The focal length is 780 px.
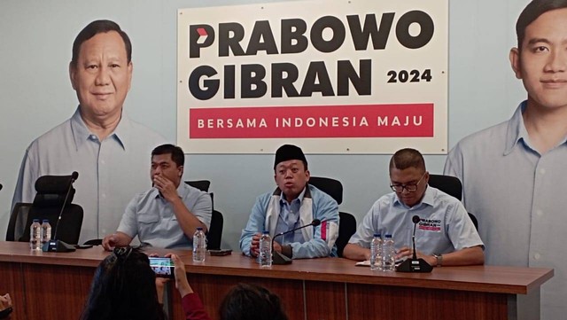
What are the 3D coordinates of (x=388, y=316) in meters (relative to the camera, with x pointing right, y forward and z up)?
(0.45, 3.33, -0.66)

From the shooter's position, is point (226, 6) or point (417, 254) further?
point (226, 6)

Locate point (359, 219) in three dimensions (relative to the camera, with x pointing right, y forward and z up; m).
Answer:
(0.49, 5.05, -0.38)

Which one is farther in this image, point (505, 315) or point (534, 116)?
point (534, 116)

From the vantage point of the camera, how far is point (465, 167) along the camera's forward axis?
4848 mm

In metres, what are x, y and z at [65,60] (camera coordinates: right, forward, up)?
(-1.63, 5.86, 0.74)

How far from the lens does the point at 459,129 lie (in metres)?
4.80

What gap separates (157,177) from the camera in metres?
4.76

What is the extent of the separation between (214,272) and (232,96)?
6.48 ft

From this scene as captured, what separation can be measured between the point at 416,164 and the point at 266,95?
5.43 ft

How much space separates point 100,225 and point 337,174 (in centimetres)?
185

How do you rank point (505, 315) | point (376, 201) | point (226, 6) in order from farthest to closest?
point (226, 6), point (376, 201), point (505, 315)

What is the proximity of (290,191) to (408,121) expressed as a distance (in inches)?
40.6

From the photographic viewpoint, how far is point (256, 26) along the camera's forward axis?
17.3 feet

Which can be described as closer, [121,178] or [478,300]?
[478,300]

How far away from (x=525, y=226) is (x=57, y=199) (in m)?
2.97

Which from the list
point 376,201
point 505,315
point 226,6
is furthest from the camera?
point 226,6

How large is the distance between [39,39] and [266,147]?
2026 mm

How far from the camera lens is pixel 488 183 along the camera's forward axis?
4.81 metres

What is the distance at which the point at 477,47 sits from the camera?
185 inches

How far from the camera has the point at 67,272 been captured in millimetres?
3938

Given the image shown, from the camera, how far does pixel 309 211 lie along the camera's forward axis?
14.3 feet

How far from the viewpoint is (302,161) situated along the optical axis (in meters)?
4.42
